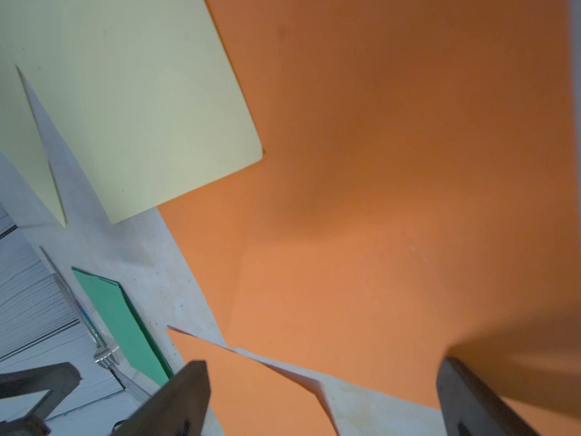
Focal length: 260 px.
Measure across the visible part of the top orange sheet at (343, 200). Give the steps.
Physical size ≈ 16.1 cm
Edges: (172, 200), (578, 200)
Size in pixels = 578 - 172 = 406 px
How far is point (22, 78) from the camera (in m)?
0.18
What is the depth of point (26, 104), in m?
0.20
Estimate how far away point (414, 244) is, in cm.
8.0
